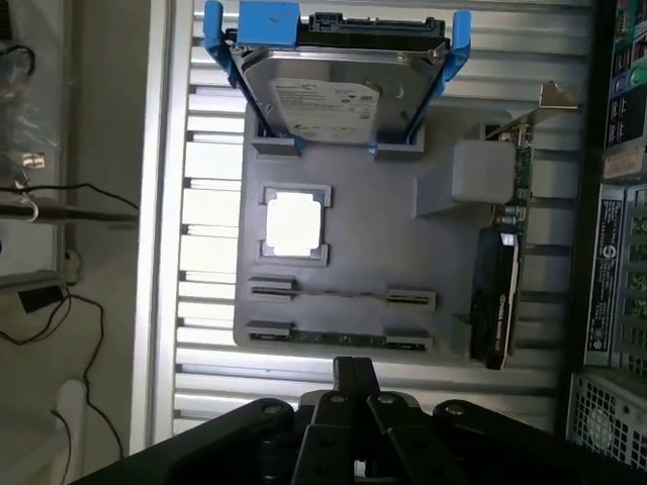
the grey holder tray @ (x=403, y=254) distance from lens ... 323 millimetres
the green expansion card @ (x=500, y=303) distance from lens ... 251 millimetres
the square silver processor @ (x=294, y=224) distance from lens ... 313 millimetres
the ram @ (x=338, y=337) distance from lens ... 326 millimetres
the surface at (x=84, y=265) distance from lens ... 1192 millimetres
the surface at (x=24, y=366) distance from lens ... 1212 millimetres
